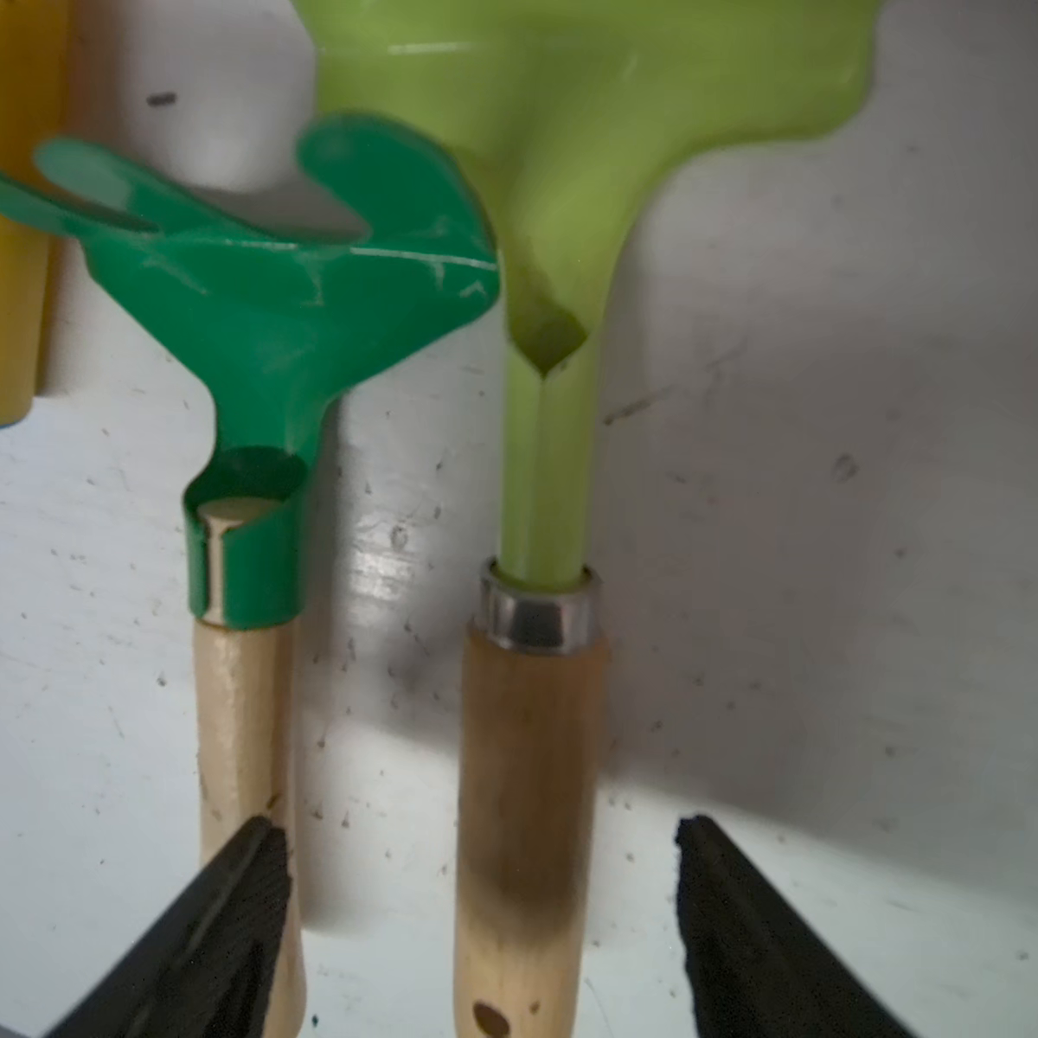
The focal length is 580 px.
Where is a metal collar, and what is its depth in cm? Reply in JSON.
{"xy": [538, 611], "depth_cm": 8.7}
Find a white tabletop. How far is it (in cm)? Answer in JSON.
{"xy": [944, 540], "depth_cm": 8.9}
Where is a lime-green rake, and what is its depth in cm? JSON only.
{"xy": [547, 271], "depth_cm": 8.3}
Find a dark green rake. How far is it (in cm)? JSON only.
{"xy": [286, 307], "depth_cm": 8.8}
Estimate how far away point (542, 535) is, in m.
0.086
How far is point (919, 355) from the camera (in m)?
0.083
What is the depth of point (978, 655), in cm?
9.3
